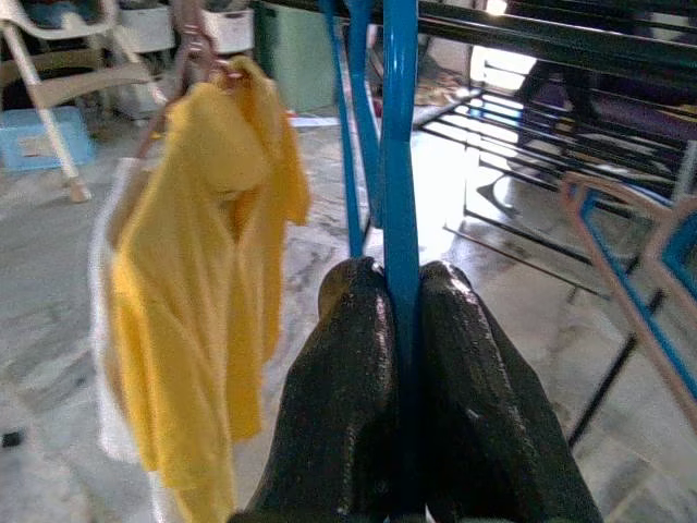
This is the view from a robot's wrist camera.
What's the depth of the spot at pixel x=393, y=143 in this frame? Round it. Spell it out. Nine centimetres
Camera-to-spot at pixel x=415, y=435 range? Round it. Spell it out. Seven centimetres
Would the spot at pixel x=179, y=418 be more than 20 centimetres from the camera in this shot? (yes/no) Yes
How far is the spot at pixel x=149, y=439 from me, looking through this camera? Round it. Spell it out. Thirty-five centimetres
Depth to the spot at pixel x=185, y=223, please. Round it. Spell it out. Thirty-five centimetres
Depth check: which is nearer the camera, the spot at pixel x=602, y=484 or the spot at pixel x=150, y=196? The spot at pixel x=150, y=196
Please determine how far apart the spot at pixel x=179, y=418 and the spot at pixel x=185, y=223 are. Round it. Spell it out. Fifteen centimetres
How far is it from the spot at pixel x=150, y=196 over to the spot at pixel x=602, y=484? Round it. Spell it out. One hundred centimetres
